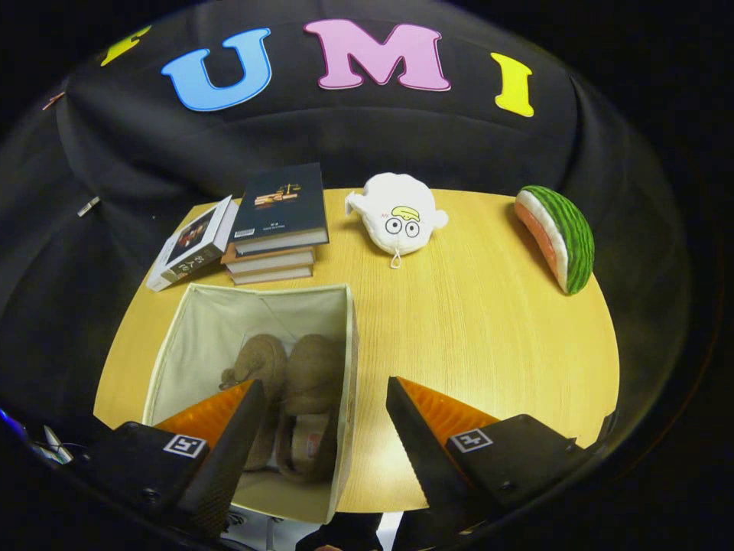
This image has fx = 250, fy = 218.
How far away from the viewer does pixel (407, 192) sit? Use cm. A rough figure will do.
44 cm
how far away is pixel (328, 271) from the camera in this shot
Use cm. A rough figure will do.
46 cm
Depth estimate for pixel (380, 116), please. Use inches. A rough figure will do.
21 in
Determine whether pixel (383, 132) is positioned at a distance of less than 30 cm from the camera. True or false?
false
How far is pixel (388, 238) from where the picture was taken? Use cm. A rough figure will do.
43 cm
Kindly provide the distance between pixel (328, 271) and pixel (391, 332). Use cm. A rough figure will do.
18 cm
